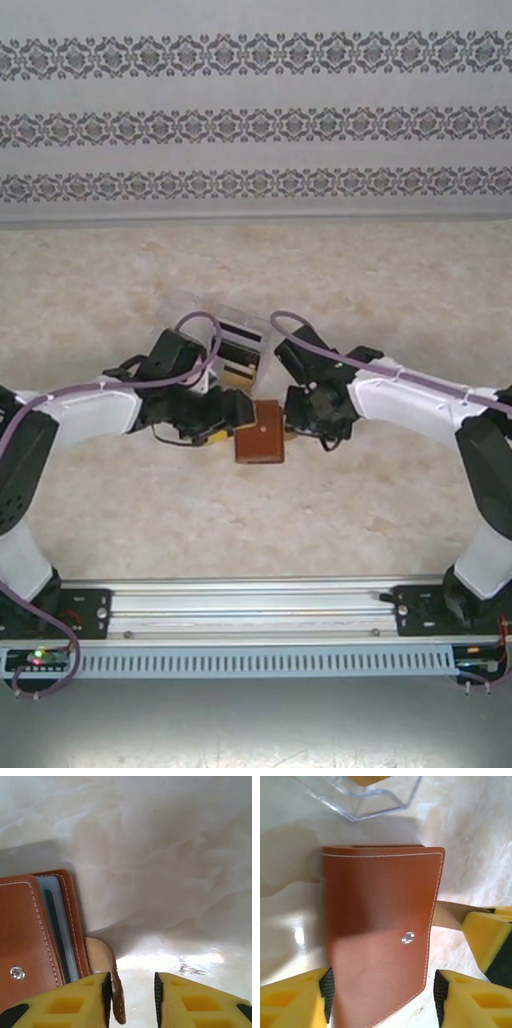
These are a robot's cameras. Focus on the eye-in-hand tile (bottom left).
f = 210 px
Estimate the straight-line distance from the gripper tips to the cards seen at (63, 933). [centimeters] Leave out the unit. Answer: 4.5
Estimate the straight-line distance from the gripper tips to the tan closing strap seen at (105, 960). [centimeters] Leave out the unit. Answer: 3.3
